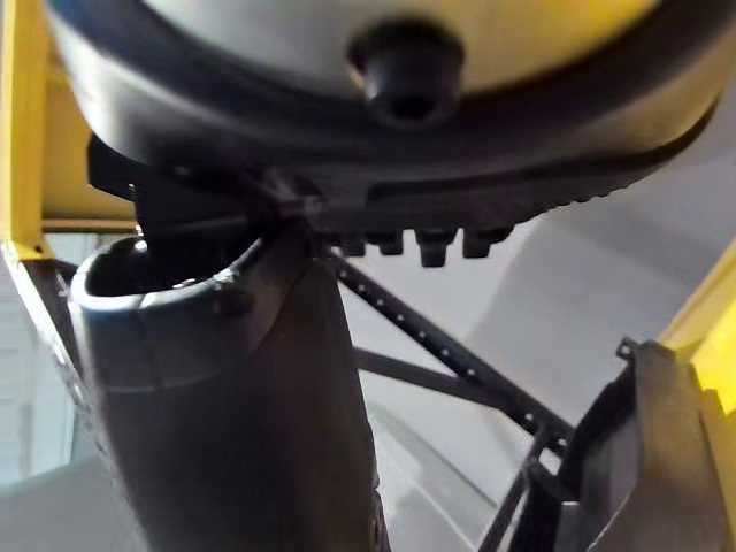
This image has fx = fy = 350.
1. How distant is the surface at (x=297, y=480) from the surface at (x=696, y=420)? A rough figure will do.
about 5 in
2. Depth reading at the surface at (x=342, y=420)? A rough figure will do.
about 3 in
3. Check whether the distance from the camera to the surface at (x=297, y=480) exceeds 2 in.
yes
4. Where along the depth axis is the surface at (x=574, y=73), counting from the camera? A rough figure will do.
about 2 in
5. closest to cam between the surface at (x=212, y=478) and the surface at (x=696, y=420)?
the surface at (x=212, y=478)
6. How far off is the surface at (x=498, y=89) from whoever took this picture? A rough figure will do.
about 2 in
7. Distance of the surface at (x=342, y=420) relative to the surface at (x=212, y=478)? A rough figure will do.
about 1 in
